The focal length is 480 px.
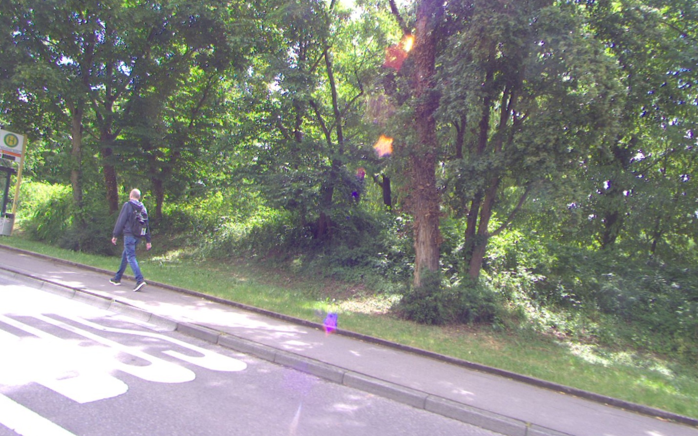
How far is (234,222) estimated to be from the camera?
20.1 metres

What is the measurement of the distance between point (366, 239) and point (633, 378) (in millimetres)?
8696

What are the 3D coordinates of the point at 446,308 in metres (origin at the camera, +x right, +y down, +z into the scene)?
(1.98, 1.79, 9.80)

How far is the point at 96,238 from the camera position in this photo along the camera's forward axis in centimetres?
1592

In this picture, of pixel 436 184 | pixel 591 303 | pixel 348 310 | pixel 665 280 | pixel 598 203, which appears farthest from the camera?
pixel 598 203

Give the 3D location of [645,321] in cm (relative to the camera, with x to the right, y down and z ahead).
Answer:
(681, 229, 1114)

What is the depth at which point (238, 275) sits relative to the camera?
13959 millimetres

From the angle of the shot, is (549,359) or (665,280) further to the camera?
(665,280)

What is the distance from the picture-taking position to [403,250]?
1346 centimetres

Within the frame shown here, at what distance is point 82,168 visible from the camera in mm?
15690

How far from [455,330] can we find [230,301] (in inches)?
173

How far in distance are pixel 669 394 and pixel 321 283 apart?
8519 millimetres

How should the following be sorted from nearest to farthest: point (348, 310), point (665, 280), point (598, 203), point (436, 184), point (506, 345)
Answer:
point (506, 345) → point (348, 310) → point (436, 184) → point (665, 280) → point (598, 203)

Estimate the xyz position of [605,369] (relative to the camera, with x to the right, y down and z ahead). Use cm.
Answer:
(413, 236, 774)

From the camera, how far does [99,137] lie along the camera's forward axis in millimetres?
21289

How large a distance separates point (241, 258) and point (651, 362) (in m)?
11.7

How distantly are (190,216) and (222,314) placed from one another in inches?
527

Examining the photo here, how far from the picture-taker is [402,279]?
42.6 ft

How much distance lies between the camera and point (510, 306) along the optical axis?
11349 millimetres

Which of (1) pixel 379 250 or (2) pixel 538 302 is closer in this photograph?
(2) pixel 538 302

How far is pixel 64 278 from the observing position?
9.30m

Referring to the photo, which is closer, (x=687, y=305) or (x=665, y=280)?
(x=687, y=305)

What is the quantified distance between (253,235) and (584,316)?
11.3m
